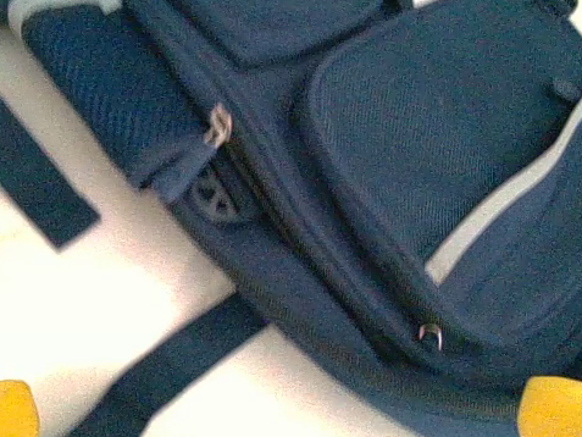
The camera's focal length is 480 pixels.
Q1. How far does the bag at pixel (404,154) lie from the point of view of this shot?
A1. Somewhere near 22.1 cm.

Q2. What is the depth value of pixel (49,120)?
A2. It's roughly 22.3 cm from the lens.

Q3. How far is the loose strap at pixel (140,403) from where the picture was taken?
A3. I'd estimate 19.8 cm.

